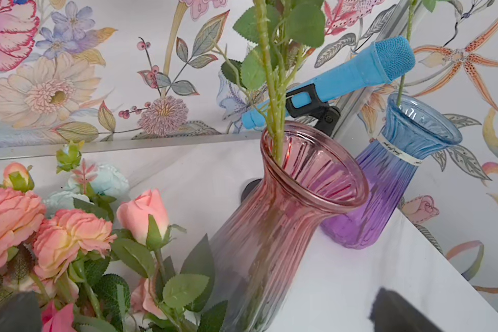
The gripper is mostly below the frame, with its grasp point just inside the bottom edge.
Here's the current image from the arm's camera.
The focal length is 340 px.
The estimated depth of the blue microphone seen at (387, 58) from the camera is 385 mm.
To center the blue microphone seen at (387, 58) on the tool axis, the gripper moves 202 mm to the right and 30 mm down.
